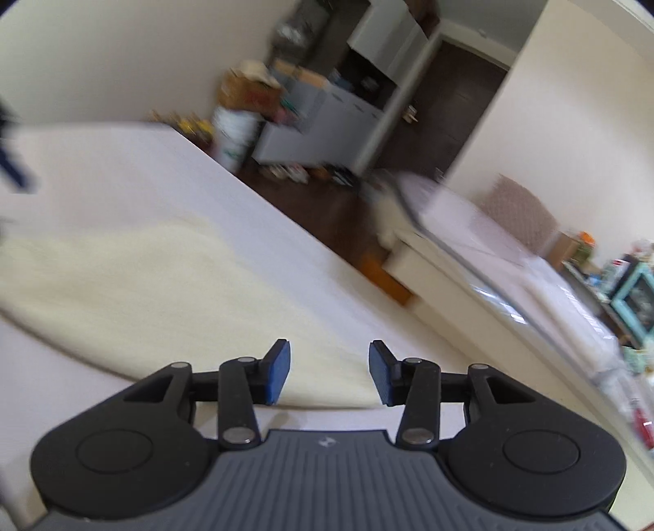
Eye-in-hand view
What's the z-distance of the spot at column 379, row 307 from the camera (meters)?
The z-distance from the camera to the spot at column 379, row 307 is 0.321 meters.
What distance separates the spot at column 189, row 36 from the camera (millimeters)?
From the lens, the spot at column 189, row 36 is about 1257 millimeters away.
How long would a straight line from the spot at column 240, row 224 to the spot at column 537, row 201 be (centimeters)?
Going straight from the spot at column 240, row 224 to the spot at column 537, row 201 covers 157.0 centimeters.
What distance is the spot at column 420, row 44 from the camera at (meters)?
Looking through the camera, the spot at column 420, row 44 is about 2.429 meters away.
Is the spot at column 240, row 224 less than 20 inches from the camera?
yes
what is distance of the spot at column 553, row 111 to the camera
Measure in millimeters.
In this image, the depth of the spot at column 553, row 111 is roughly 1159 millimeters.
